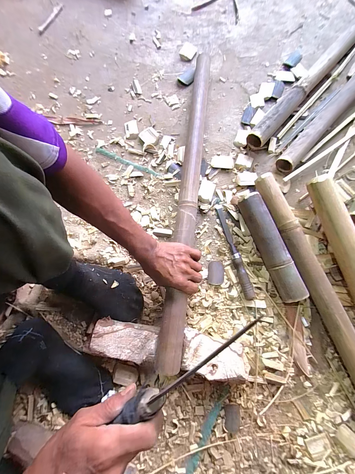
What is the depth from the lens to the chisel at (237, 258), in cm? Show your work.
Edges: (217, 206), (251, 300)
True size across the view ≈ 25.1 cm
Size in pixels = √((251 - 217)² + (300 - 206)²) = 100 px
Focal length ≈ 200 px
Depth = focal length · true size / size in pixels = 200 · 25.1 / 100 = 50.2 cm
